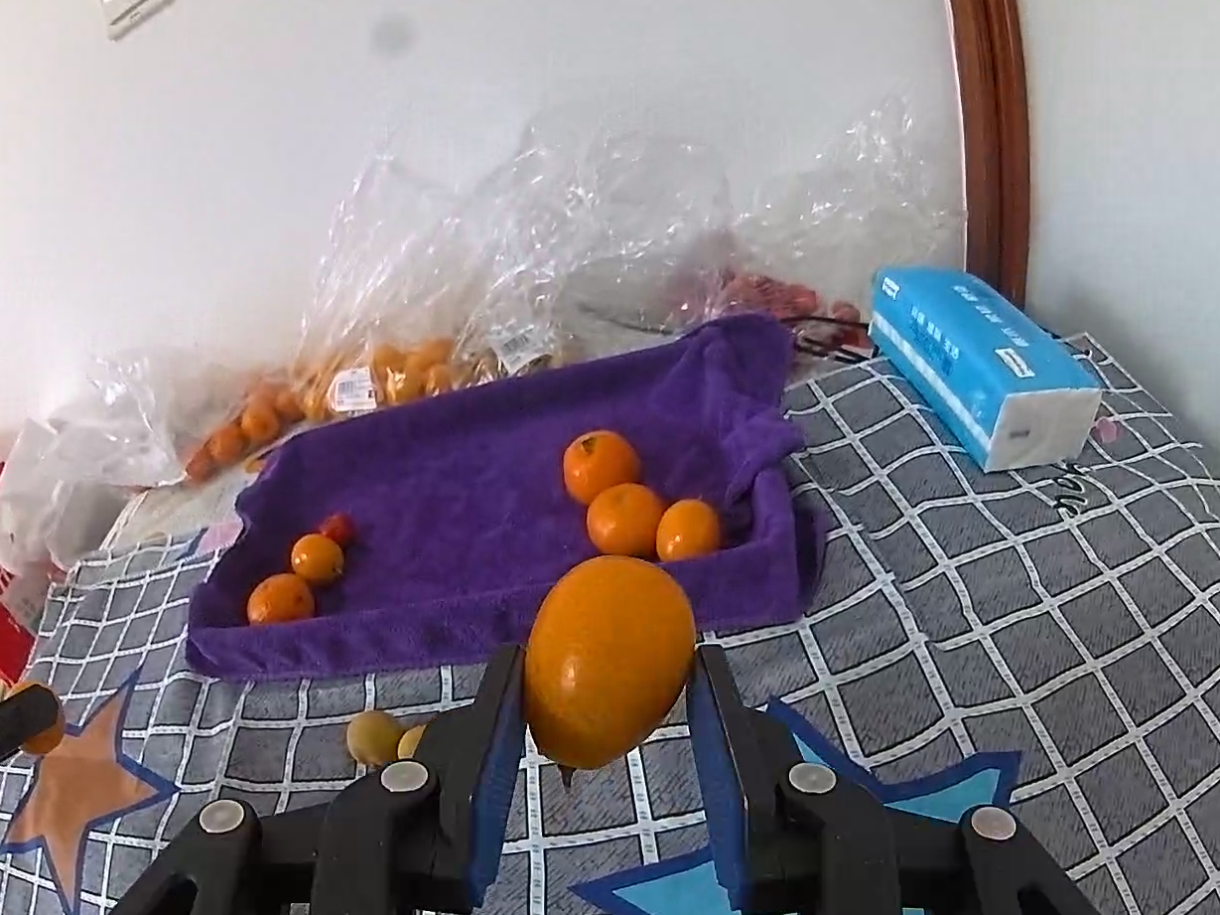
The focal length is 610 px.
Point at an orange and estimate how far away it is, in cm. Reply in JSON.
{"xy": [610, 653], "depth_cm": 10.5}
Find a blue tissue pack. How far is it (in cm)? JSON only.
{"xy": [1002, 383], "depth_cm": 26.7}
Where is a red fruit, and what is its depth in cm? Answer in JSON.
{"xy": [339, 527], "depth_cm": 35.9}
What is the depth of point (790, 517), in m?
0.269
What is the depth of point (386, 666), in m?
0.283
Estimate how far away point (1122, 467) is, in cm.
27.8
